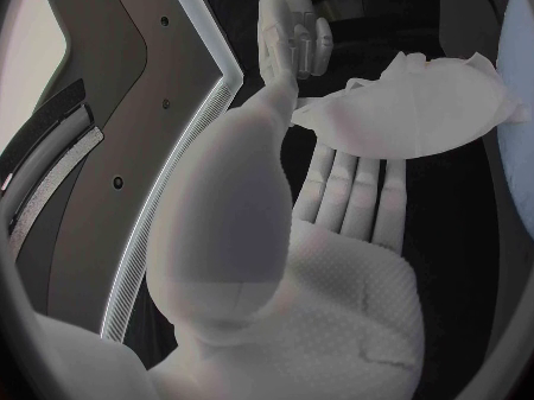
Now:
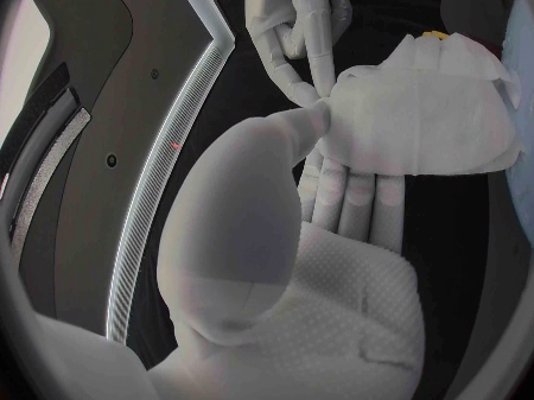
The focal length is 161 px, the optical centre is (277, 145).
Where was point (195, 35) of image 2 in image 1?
[205, 70]
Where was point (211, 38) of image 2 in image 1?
[221, 74]
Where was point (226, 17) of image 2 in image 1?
[235, 54]
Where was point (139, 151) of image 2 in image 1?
[146, 177]
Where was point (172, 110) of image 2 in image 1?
[181, 141]
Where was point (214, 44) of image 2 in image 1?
[223, 80]
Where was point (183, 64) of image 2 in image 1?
[193, 97]
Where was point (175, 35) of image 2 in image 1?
[186, 68]
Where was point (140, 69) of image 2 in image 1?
[152, 97]
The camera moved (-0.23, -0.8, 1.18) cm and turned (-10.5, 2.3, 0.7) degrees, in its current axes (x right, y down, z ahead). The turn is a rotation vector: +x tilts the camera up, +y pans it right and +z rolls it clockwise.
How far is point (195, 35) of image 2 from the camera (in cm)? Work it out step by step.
In image 1: (205, 70)
Lens distortion: too large to triangulate
Estimated depth ≈ 120.1 cm
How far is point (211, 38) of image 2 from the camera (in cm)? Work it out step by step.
In image 1: (221, 74)
Lens distortion: too large to triangulate
Estimated depth ≈ 133.6 cm
